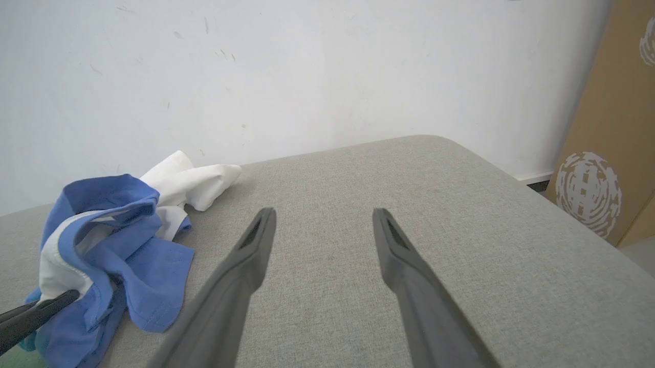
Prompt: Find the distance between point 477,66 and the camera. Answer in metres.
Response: About 0.611 metres.

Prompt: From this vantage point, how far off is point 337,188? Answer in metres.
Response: About 0.371 metres.

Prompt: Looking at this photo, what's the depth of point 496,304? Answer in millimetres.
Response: About 206 millimetres.

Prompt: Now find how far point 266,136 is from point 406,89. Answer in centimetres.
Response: About 36.6 centimetres.

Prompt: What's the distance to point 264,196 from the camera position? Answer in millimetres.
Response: About 377 millimetres.

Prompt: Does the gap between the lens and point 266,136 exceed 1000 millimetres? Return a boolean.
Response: False

